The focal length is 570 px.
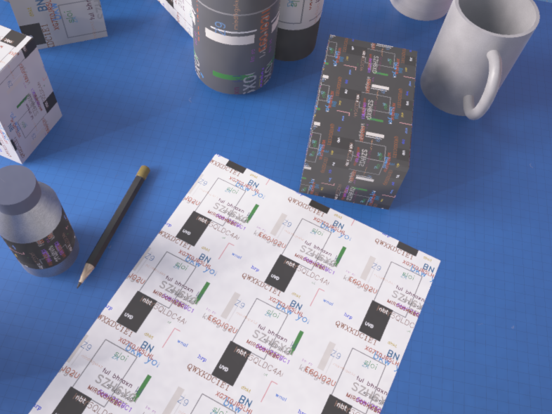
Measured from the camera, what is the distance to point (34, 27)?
0.524 m

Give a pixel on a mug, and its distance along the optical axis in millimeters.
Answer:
[477,50], 481 millimeters

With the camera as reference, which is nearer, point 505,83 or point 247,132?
point 247,132

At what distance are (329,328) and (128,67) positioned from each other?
12.19 inches

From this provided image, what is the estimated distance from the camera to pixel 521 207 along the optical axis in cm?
49.9

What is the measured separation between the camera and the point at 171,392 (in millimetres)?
397

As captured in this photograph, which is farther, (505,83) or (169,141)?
(505,83)

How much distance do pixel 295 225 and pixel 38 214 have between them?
0.197m

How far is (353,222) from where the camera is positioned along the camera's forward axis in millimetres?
478

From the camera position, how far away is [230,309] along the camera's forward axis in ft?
1.413

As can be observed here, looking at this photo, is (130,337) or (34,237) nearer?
(34,237)

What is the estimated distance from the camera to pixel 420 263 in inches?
18.25

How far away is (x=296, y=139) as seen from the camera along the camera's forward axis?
1.697ft

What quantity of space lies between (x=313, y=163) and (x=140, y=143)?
0.158 metres

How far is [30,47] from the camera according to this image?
0.432 metres

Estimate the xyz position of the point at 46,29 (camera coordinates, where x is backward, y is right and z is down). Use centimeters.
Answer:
(-53.1, -21.3, -16.4)

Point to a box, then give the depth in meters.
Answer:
[361, 123], 0.450 meters

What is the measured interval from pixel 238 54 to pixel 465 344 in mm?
296

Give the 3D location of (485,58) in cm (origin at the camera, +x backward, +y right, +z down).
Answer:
(-48.5, 17.7, -12.5)

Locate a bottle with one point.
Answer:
[33,223]

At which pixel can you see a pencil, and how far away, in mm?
(114, 223), 451 mm
